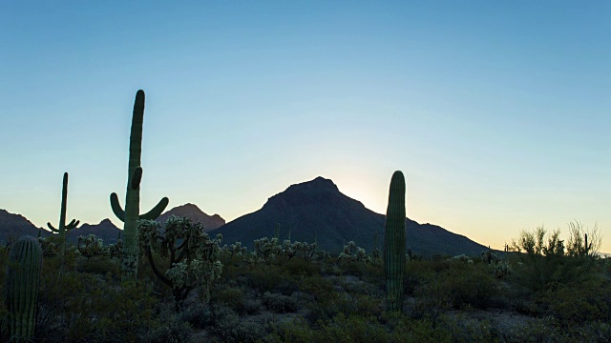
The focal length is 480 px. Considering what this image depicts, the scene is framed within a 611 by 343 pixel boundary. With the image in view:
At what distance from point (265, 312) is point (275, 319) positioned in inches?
70.7

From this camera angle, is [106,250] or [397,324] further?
[106,250]

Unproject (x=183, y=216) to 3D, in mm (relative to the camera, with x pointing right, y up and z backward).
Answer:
(-2820, -1050, -11039)

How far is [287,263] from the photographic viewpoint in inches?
802

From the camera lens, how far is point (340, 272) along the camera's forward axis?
2175 cm

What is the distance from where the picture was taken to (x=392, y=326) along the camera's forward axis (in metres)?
9.21

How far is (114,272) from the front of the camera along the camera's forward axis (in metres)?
15.9

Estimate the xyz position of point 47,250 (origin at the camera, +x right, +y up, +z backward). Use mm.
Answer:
(-10466, -3192, -19312)

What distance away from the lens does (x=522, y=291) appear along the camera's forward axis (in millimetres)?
14688

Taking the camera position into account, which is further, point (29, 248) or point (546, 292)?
point (546, 292)

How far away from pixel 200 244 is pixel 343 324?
416 centimetres

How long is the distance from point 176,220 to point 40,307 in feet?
11.2

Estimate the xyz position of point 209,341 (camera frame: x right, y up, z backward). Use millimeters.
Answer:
(-1796, -3191, -8922)

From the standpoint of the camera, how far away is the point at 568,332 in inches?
352

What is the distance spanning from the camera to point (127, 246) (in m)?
12.0

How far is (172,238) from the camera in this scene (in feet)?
34.5

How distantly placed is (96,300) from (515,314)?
10382mm

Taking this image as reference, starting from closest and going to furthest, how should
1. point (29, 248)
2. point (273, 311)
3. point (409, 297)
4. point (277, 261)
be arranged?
point (29, 248)
point (273, 311)
point (409, 297)
point (277, 261)

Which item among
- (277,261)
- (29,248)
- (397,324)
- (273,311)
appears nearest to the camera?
(29,248)

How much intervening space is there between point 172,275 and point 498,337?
21.3ft

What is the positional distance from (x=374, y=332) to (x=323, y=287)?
8.18 m

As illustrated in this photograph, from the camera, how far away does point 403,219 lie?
12.2m

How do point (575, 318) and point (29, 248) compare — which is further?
point (575, 318)
